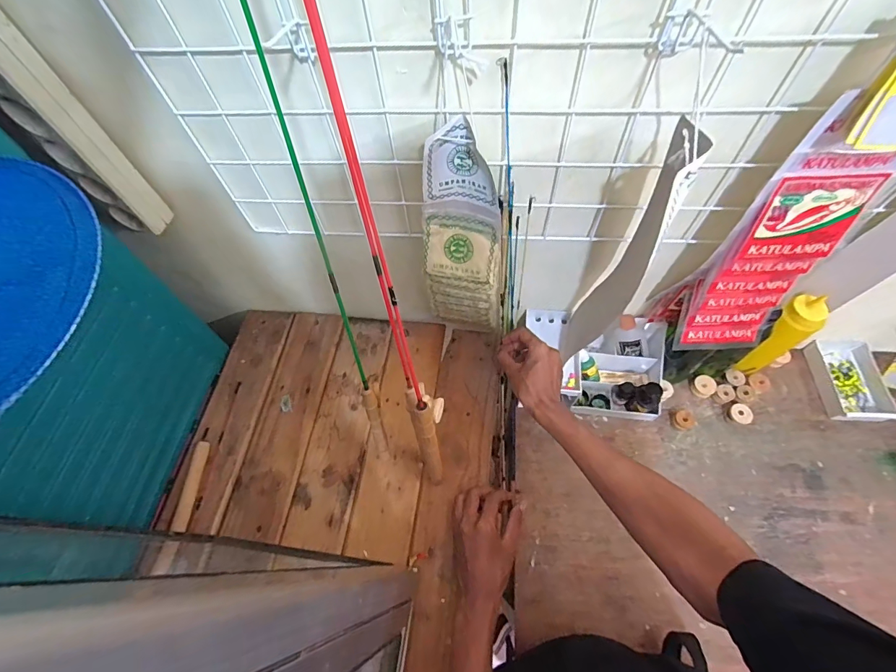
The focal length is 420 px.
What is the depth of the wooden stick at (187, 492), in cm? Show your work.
Endpoints: (205, 440), (176, 533)
Real span: about 14.0 cm
Apparent span = sqrt((205 - 176)^2 + (533 - 440)^2) = 97 px
Distance = focal length * real span / apparent span = 420 * 14.0 / 97 = 60.6 cm
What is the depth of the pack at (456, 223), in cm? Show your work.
Endpoints: (462, 115), (462, 325)
Real span: about 27.4 cm
Apparent span = 325 - 115 = 210 px
Distance = focal length * real span / apparent span = 420 * 27.4 / 210 = 54.8 cm
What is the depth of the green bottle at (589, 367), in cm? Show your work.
Endpoints: (585, 350), (590, 381)
Real span: about 5.3 cm
Apparent span = sqrt((590 - 585)^2 + (381 - 350)^2) = 31 px
Distance = focal length * real span / apparent span = 420 * 5.3 / 31 = 71.8 cm
